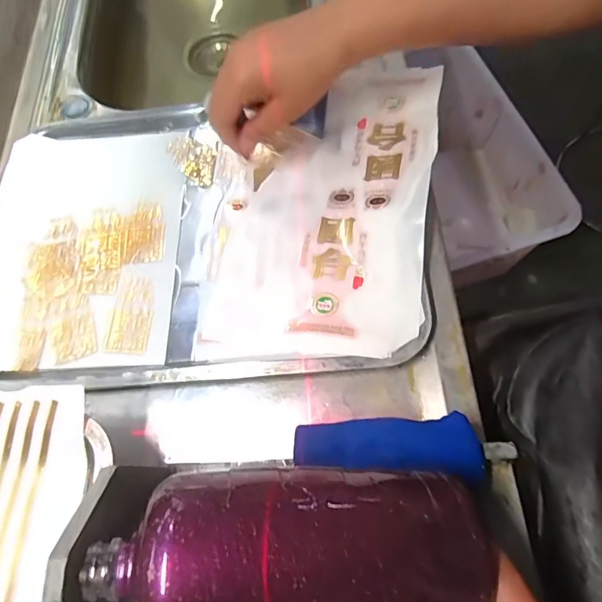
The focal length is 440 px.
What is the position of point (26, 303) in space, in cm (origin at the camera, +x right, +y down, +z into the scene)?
(-24.6, 0.2, 38.2)

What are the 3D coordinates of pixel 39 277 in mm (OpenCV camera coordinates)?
(-240, -22, 390)

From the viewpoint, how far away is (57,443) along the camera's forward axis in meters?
0.280

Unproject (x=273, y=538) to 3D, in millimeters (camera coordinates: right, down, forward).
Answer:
(-12, 104, 195)

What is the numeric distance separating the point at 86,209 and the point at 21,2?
351 millimetres

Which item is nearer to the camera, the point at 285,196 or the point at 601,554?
the point at 601,554

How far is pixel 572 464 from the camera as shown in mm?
299

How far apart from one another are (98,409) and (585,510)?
1.149ft

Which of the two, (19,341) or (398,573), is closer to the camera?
(398,573)

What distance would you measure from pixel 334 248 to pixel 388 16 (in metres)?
0.172

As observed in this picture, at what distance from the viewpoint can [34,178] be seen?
1.418 ft

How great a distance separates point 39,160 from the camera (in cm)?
43.7

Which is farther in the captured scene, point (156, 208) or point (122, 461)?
point (156, 208)

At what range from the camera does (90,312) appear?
37.7 cm

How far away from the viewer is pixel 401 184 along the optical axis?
377mm

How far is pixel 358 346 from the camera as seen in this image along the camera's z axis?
33.3 centimetres

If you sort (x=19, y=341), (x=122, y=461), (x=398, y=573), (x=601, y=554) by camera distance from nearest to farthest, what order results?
(x=398, y=573) → (x=601, y=554) → (x=122, y=461) → (x=19, y=341)

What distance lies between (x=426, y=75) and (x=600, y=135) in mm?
1115

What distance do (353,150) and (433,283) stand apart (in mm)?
142

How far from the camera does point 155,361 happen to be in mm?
356

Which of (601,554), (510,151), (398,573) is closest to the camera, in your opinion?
(398,573)

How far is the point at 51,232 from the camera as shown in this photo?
0.412 m

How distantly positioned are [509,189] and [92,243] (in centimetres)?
89.0
